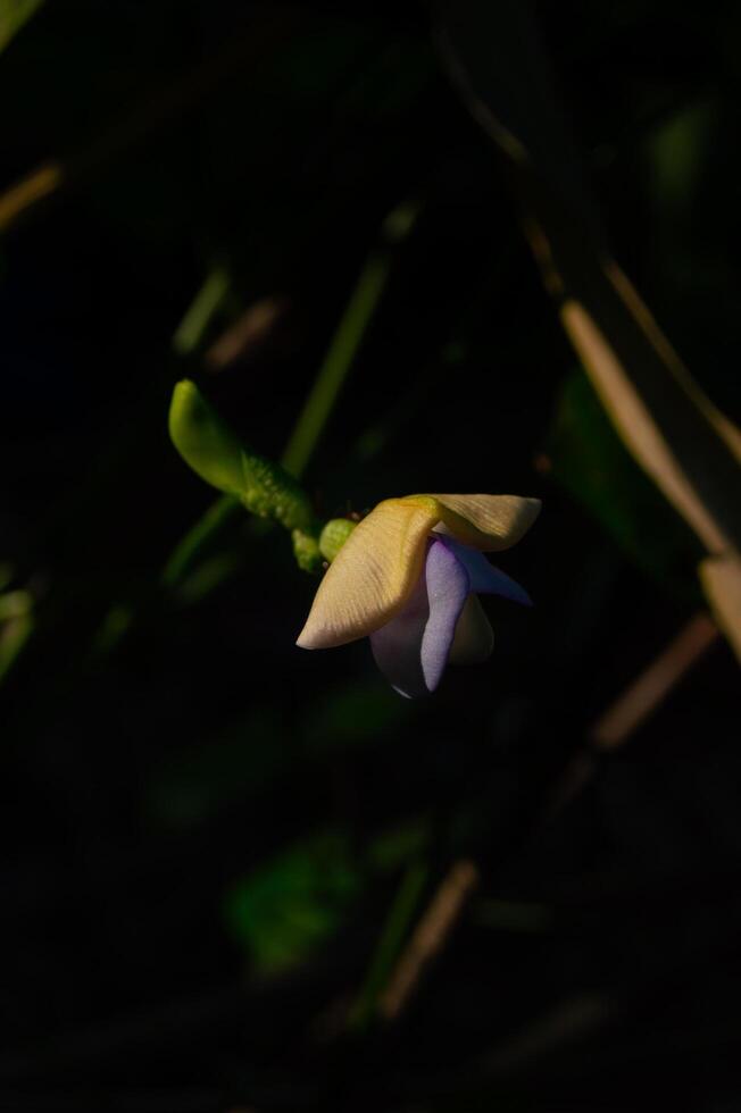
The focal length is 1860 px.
quick check: the tan twig @ (429,936) or the purple petal @ (423,626) closer to cam?
[A] the tan twig [B] the purple petal
B
Give me the depth of the flower @ (419,584).
[A] 5.8 in [B] 3.5 in
A
